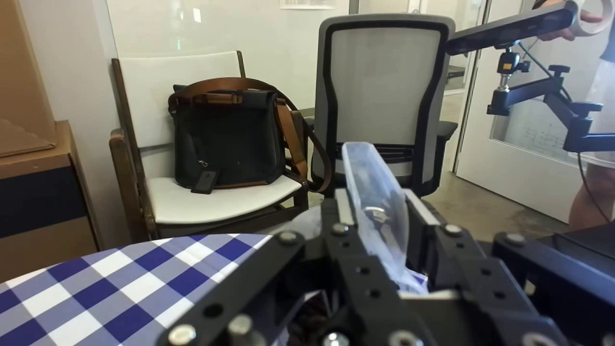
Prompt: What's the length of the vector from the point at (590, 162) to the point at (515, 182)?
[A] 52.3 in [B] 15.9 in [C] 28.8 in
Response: [A] 52.3 in

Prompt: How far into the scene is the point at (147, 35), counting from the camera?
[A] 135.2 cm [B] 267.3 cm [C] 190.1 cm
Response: [A] 135.2 cm

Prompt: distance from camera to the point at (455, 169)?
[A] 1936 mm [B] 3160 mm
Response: [B] 3160 mm

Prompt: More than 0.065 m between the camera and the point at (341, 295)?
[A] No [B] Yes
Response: [B] Yes

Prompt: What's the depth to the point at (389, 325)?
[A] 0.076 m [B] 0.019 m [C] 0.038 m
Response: [A] 0.076 m

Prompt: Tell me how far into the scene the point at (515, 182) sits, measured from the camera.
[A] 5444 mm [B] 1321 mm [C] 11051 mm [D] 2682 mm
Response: [D] 2682 mm

